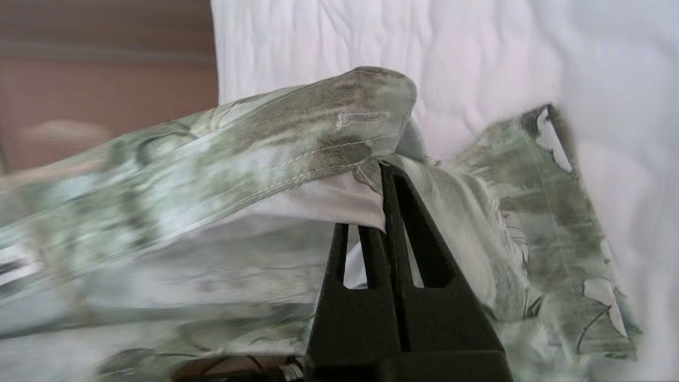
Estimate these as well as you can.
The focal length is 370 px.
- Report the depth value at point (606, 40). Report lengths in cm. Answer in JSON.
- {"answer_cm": 23.1}
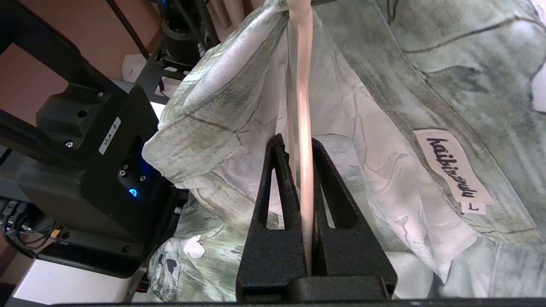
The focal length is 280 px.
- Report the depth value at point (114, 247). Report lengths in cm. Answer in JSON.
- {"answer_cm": 42.1}
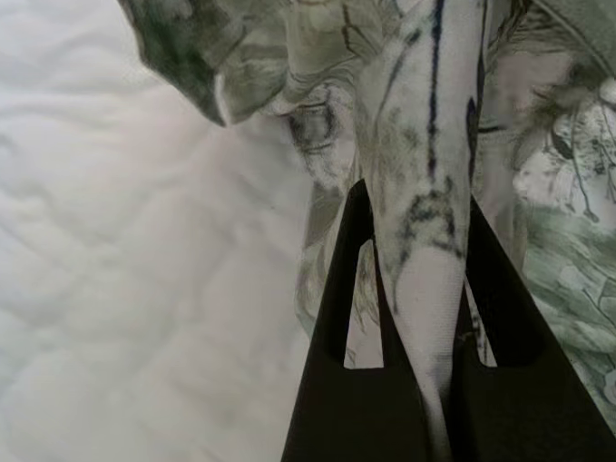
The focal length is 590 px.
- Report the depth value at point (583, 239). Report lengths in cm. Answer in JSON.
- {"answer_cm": 33.8}
